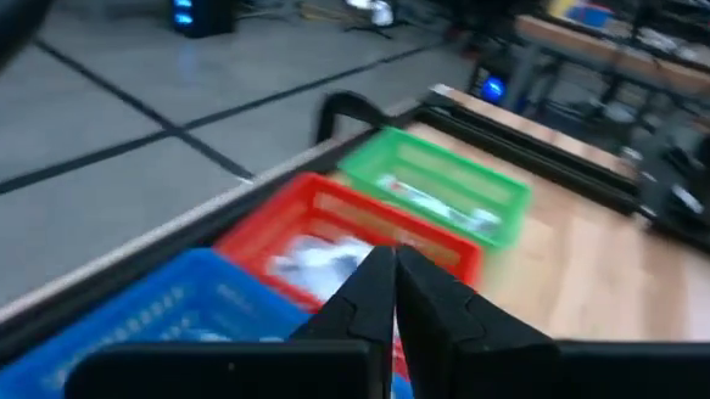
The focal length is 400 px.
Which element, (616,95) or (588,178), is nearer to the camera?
(588,178)

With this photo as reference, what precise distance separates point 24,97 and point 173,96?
0.703 meters

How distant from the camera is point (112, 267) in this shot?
269mm

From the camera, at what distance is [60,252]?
4.306 ft

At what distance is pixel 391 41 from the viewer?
4108 millimetres

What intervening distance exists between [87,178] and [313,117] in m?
1.253

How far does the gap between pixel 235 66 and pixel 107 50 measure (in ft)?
2.756

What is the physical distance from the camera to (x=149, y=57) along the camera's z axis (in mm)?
2714

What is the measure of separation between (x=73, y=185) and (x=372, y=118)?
1578 mm

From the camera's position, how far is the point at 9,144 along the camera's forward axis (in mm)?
1712

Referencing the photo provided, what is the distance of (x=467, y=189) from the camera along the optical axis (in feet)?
1.351

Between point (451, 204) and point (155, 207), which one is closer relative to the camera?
point (451, 204)

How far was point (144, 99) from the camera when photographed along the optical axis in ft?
7.328

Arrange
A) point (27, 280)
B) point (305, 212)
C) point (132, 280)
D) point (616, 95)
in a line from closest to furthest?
point (132, 280)
point (305, 212)
point (27, 280)
point (616, 95)

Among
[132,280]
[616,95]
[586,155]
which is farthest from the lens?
[616,95]

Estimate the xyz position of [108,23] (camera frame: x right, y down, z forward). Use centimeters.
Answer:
(-194.6, -139.3, 309.8)

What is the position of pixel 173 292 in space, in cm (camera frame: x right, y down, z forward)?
(-10.5, 5.4, 23.0)

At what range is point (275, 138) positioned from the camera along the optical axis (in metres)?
2.157

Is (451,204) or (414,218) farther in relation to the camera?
(451,204)

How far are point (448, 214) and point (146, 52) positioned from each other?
119.97 inches

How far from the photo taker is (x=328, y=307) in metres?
0.069

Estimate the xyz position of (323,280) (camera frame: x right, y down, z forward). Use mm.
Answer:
(-23, 59, 289)

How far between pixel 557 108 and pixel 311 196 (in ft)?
8.921
